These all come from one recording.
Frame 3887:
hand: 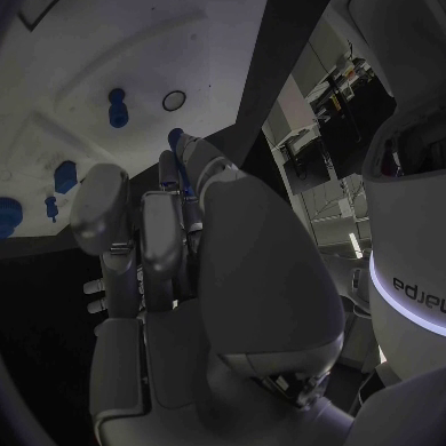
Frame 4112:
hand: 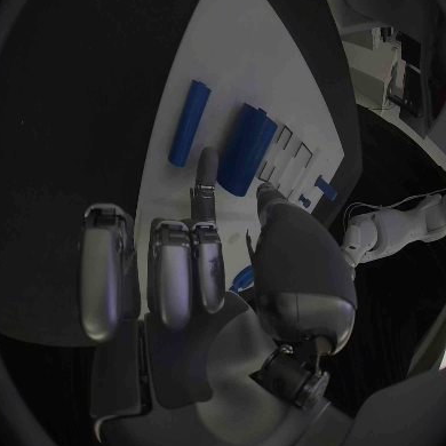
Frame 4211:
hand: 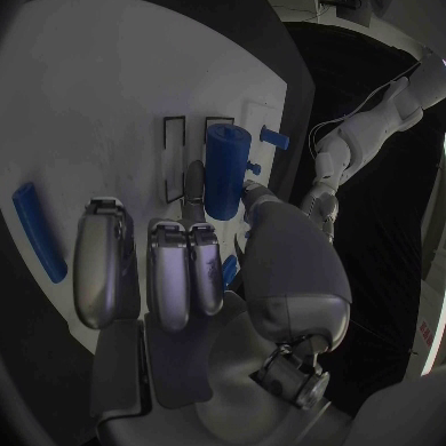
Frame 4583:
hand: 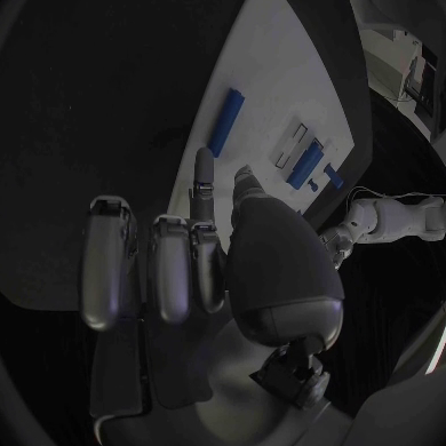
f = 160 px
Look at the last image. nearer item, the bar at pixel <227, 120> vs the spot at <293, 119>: The bar at pixel <227, 120>.
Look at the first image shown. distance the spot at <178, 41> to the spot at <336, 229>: 397.6 centimeters.
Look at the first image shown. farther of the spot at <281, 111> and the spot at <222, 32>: The spot at <281, 111>.
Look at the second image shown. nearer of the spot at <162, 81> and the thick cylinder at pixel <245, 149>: The spot at <162, 81>.
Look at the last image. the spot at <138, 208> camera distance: 15.8 centimeters.
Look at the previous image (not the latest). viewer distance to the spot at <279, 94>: 23.2 centimeters.
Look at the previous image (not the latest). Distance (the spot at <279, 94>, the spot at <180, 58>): 21.9 centimeters.
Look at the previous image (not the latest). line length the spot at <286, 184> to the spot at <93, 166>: 54.0 centimeters.
